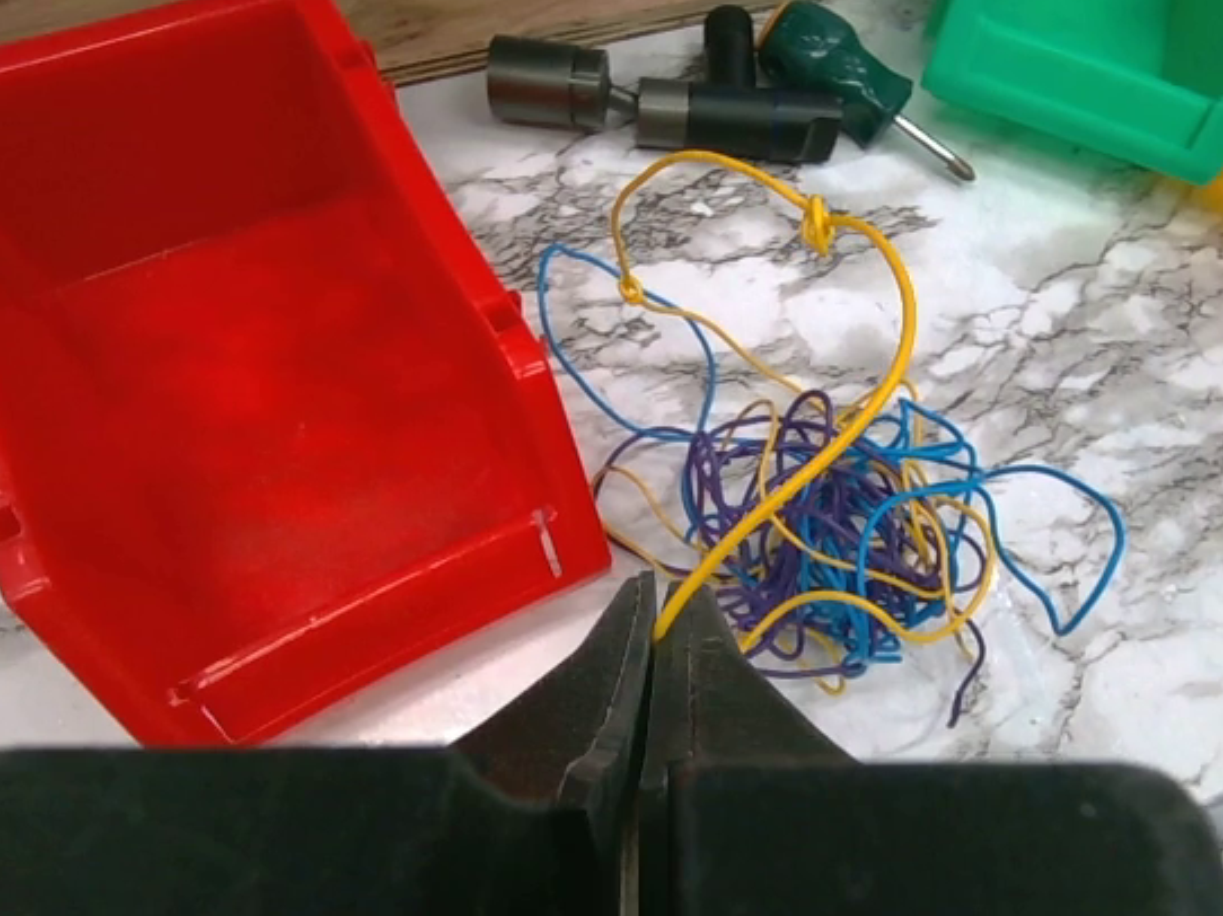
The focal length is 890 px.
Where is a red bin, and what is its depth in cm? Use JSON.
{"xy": [208, 326], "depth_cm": 28.0}
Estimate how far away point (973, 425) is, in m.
0.314
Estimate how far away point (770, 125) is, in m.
0.322
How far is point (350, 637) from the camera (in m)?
0.218
